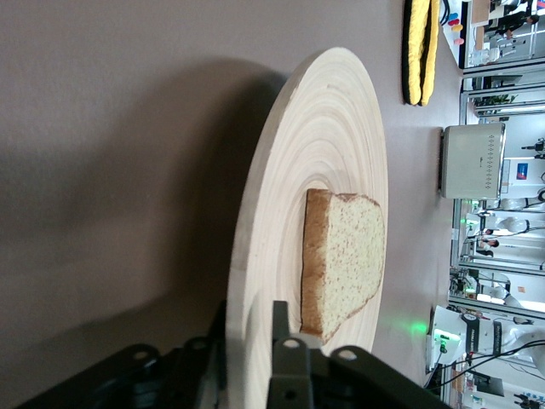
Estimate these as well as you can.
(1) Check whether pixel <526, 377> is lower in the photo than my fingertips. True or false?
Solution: True.
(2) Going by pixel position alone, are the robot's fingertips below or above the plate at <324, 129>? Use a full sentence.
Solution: In the picture, the robot's fingertips are below the plate at <324, 129>.
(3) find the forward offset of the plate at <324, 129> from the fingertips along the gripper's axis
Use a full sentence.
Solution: Along where the gripper points, the separation between its tips and the plate at <324, 129> is 3.1in.
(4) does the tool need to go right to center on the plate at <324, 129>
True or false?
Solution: true
